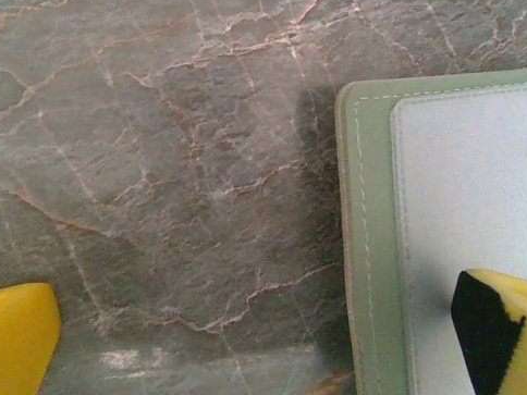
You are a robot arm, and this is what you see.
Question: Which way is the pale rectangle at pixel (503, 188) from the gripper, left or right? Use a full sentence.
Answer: To center on the pale rectangle at pixel (503, 188), the arm must translate right.

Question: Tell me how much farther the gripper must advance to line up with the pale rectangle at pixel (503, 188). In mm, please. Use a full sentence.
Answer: Measured along the approach axis, the fingertips are short of the pale rectangle at pixel (503, 188) by 18 mm.

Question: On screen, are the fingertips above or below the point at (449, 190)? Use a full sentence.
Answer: The fingertips appear below the point at (449, 190) in the shot.

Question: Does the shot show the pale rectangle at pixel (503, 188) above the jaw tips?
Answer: Yes.

